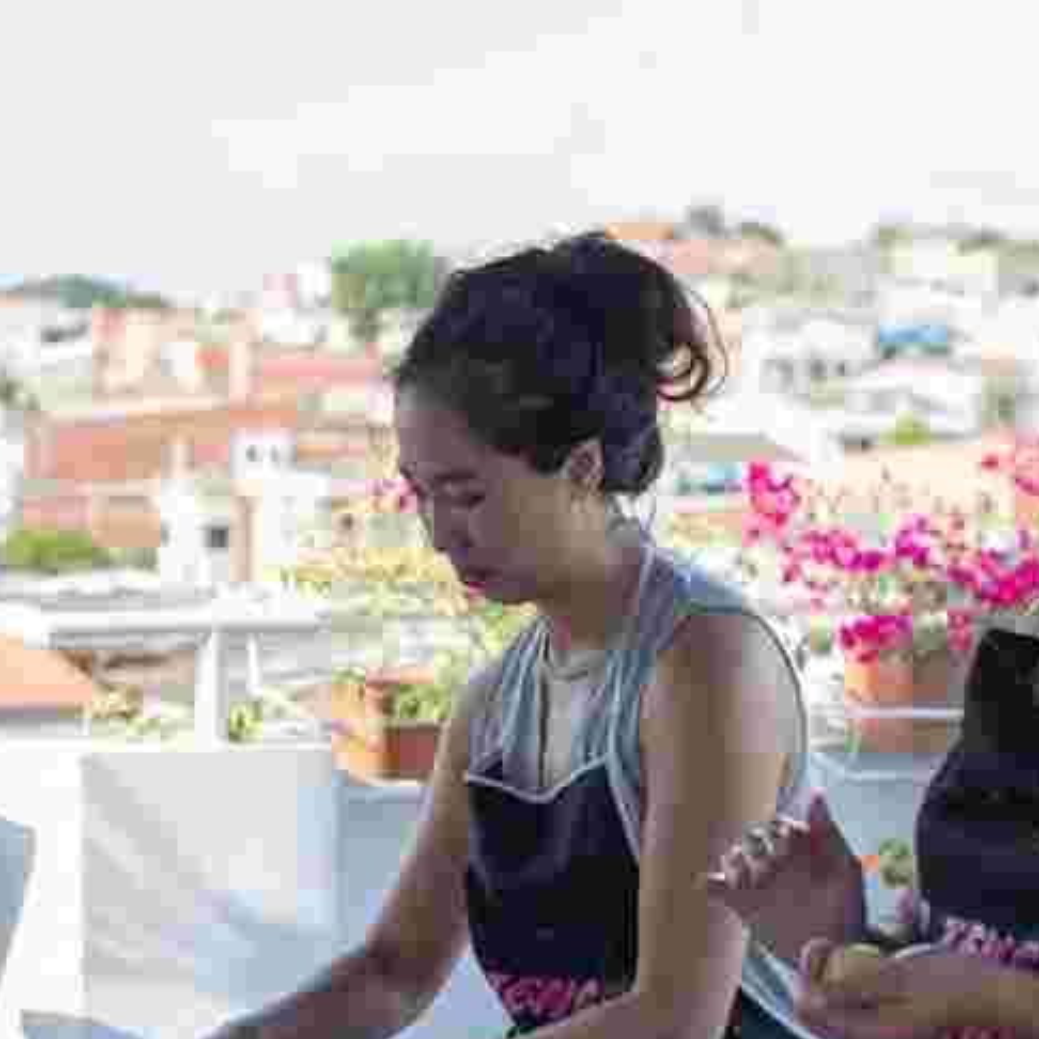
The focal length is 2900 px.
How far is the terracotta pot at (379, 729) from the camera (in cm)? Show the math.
Endpoints: (329, 725), (442, 725)
Real size ≈ 17.4 cm
Size in the image = 442 - 329 = 113 px
Distance = focal length * real size / size in the image = 2900 * 17.4 / 113 = 446.5 cm
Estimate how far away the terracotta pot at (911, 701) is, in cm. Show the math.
Endpoints: (844, 698), (959, 698)
Real size ≈ 18.5 cm
Size in the image = 959 - 844 = 115 px
Distance = focal length * real size / size in the image = 2900 * 18.5 / 115 = 466.5 cm
